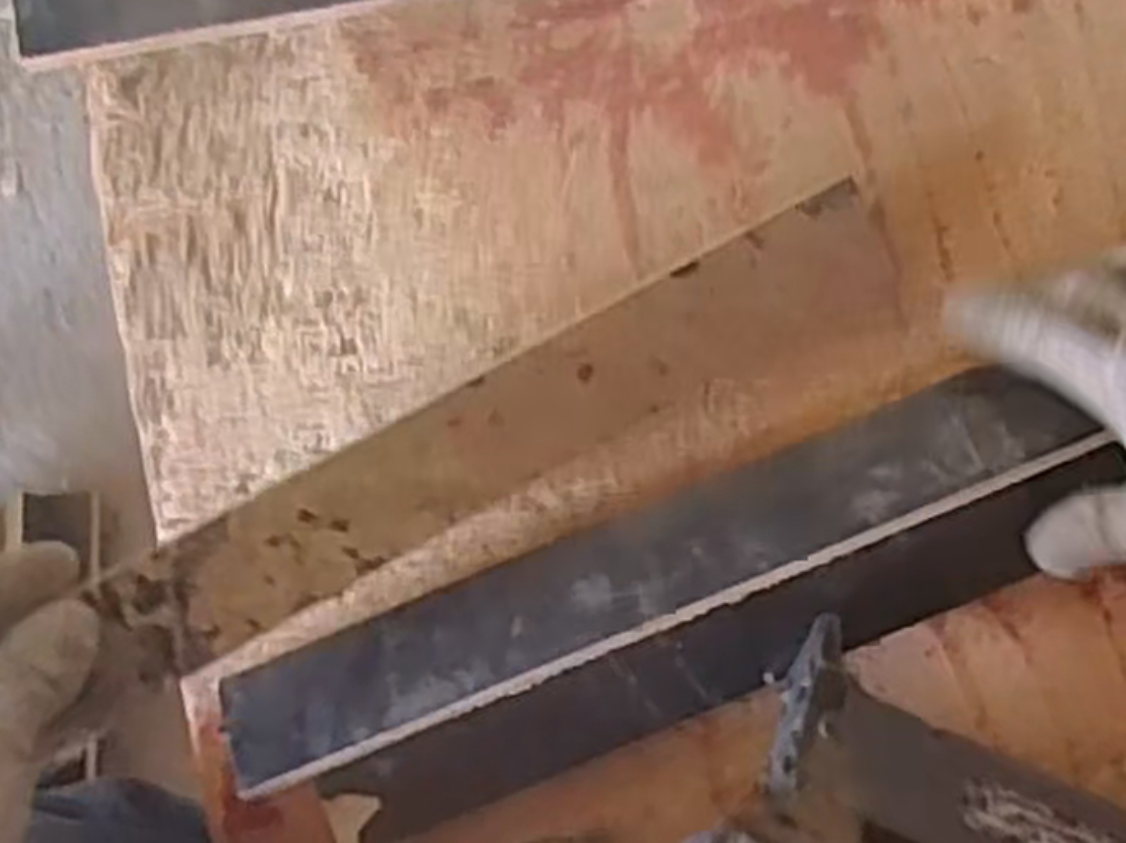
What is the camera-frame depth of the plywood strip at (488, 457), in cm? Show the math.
Opposite edges: (104, 637), (886, 243)
Actual span across the view ≈ 33.7 cm
Apparent span = √((886 - 104)² + (637 - 243)²) = 876 px
Focal length ≈ 1260 px
Depth = focal length · actual span / apparent span = 1260 · 33.7 / 876 = 48.5 cm
